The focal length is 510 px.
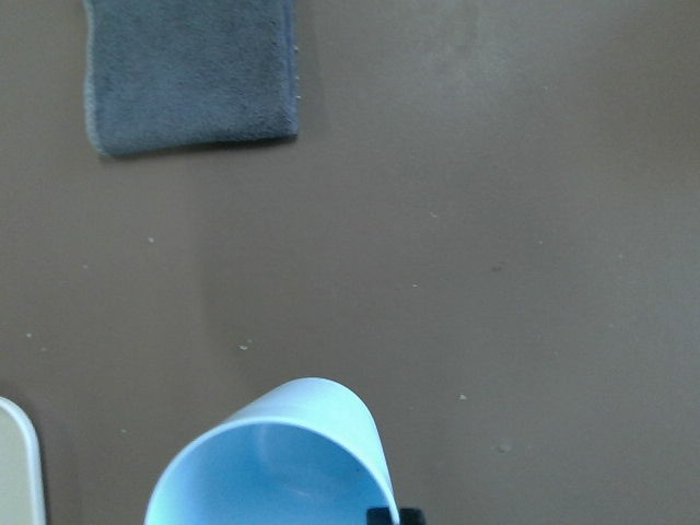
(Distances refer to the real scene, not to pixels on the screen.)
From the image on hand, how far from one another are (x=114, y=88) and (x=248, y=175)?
96 millimetres

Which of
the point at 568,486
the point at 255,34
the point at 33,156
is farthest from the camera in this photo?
the point at 33,156

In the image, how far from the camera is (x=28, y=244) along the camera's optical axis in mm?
310

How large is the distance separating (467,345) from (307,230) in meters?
0.108

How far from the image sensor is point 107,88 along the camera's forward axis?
0.298 meters

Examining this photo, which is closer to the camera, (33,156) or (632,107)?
(632,107)

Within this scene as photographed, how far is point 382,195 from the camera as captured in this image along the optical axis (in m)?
0.284

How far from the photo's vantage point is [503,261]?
0.272m

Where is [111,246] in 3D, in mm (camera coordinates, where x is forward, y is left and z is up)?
(302, 144, 9)

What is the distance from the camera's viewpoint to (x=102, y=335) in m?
0.299

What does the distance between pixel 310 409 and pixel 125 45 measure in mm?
241

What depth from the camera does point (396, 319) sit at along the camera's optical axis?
0.910 ft

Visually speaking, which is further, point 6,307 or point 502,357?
point 6,307

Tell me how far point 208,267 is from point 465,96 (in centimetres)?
17.5

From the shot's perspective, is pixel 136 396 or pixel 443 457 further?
pixel 136 396

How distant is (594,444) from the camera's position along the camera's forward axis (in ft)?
0.851

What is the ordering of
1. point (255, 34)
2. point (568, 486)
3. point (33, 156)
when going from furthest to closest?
point (33, 156), point (255, 34), point (568, 486)

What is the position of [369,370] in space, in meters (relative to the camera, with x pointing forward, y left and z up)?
(0.277, -0.010, -0.060)

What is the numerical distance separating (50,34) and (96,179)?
0.102 m

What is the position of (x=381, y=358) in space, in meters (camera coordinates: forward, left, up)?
(0.277, -0.016, -0.053)

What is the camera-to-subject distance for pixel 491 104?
28.0 cm

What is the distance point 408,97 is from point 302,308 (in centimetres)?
13.4

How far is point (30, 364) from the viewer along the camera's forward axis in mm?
303
